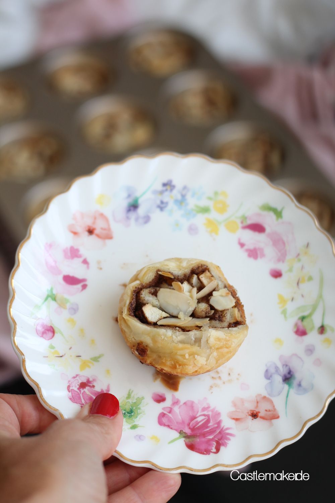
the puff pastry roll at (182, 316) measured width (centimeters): 6.4
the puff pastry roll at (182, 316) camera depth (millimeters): 357
